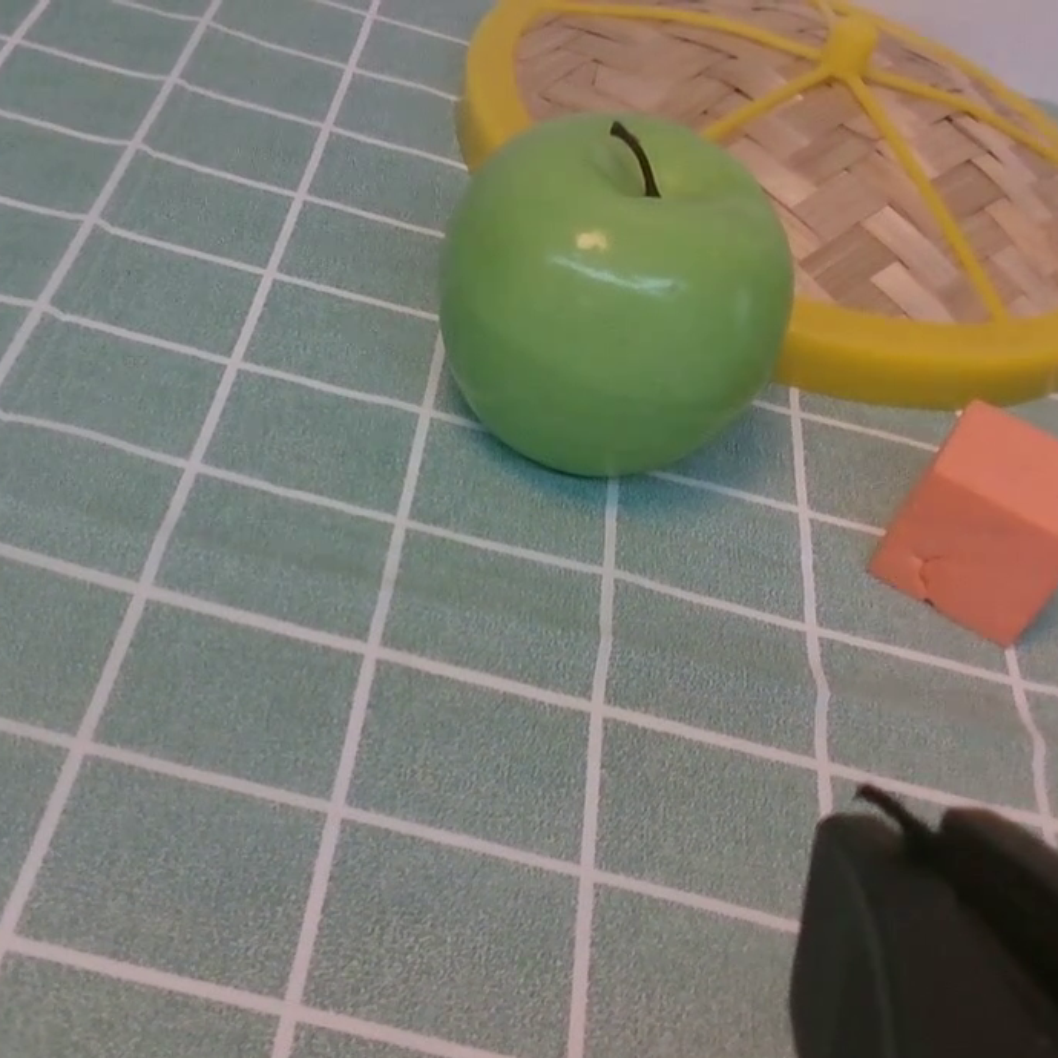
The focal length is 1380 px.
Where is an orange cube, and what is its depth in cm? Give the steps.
Pixel: (991, 522)
Opposite edges: (943, 615), (1045, 433)
Apparent size = √((1045 − 943)² + (615 − 433)²) = 209 px
Physical size ≈ 4.7 cm
Distance from the camera = focal length × physical size / apparent size = 1380 × 4.7 / 209 = 31.0 cm
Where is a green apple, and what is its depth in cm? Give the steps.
Pixel: (615, 299)
Opposite edges: (616, 114), (616, 477)
Apparent size = 477 − 114 = 363 px
Physical size ≈ 7.9 cm
Distance from the camera = focal length × physical size / apparent size = 1380 × 7.9 / 363 = 30.0 cm
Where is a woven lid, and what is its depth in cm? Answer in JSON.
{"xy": [922, 200], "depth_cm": 40.3}
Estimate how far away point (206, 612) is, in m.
0.28
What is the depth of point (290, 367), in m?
0.34
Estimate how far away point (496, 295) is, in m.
0.30
